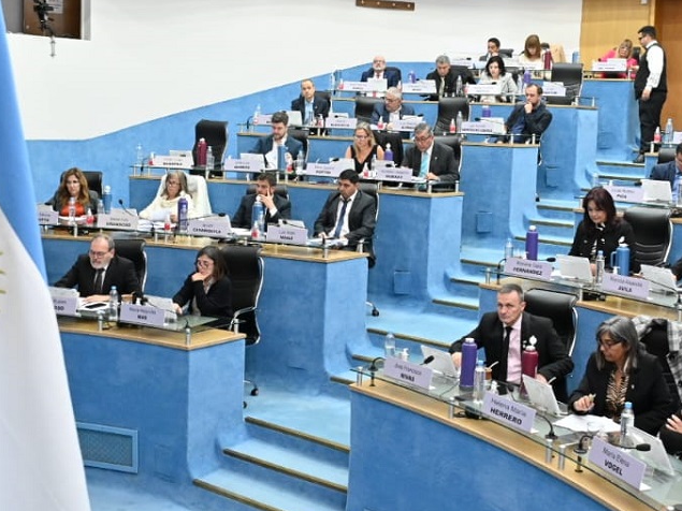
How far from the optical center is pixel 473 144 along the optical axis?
349 inches

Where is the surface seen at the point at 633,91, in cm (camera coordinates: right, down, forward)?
(320, -180, 1057)

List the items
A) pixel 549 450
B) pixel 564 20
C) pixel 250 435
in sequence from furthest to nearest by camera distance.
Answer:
pixel 564 20 > pixel 250 435 > pixel 549 450

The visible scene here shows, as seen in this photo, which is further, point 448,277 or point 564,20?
point 564,20

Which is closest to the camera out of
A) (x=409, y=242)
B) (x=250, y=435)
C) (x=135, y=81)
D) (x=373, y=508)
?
(x=373, y=508)

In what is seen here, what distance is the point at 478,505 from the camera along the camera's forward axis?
14.1 ft

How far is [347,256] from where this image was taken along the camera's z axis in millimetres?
6753

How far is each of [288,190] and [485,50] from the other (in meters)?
6.77

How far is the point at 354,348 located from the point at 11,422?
573 centimetres

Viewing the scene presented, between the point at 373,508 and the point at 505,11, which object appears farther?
the point at 505,11

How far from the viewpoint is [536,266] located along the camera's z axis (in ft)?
18.8

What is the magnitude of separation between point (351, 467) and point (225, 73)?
823 cm

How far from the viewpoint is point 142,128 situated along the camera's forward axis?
11654 millimetres

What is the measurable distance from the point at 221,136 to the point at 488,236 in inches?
131

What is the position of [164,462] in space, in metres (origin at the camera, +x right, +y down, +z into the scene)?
(-1.05, 1.23, 6.00)

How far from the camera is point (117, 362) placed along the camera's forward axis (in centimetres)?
606

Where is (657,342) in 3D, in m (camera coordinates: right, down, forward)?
(1.56, 0.43, 4.79)

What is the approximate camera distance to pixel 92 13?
36.7 feet

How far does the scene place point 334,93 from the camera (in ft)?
40.5

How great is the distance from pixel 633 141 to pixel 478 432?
7.28 meters

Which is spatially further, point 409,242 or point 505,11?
point 505,11

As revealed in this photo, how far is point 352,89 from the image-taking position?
12049 mm

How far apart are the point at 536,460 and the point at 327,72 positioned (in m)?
10.4
